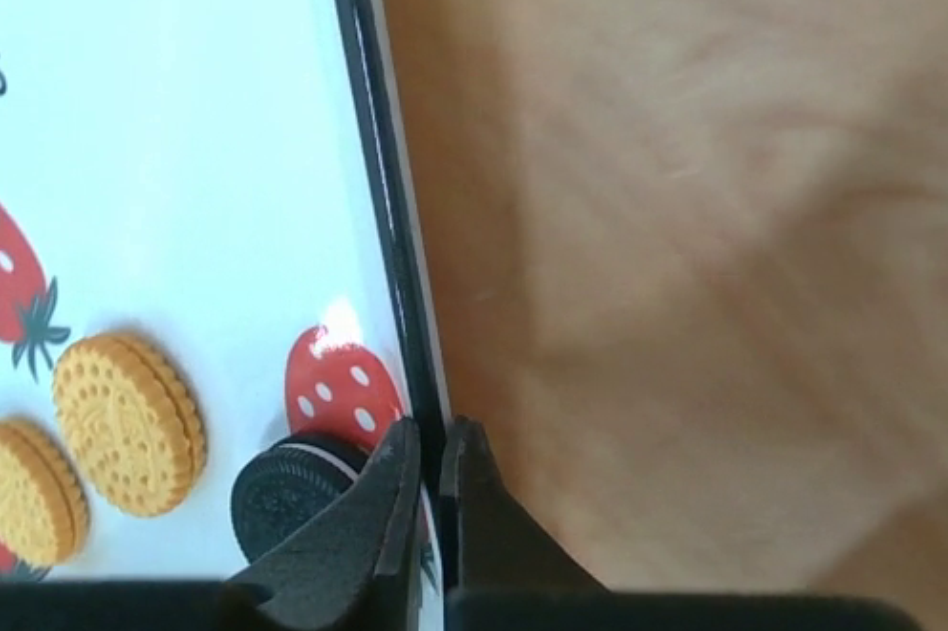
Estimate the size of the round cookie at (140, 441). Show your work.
True size ≈ 4.4 cm
Endpoints: (85, 339), (175, 506)
Apparent size = sqrt((175 - 85)^2 + (506 - 339)^2) = 190 px
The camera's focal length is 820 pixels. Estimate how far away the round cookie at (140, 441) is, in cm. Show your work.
Depth = focal length * true size / apparent size = 820 * 4.4 / 190 = 19.0 cm
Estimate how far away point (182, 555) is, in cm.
21.4
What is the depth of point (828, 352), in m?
0.133
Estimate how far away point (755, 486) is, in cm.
14.7
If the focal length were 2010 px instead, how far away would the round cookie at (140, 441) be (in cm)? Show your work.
Depth = focal length * true size / apparent size = 2010 * 4.4 / 190 = 46.5 cm
